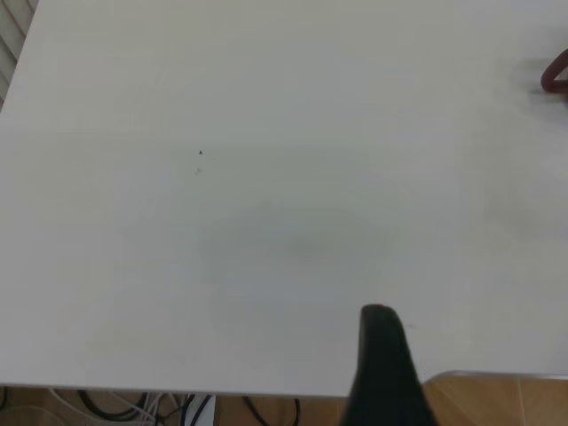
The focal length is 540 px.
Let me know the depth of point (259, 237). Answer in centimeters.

Around 52.4cm.

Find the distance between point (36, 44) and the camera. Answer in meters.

Around 0.638m.

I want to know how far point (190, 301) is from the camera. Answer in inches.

Around 19.6in.

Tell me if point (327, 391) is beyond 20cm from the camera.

No.

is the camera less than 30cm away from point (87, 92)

No.

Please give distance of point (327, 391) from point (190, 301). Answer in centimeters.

Around 42.2cm.

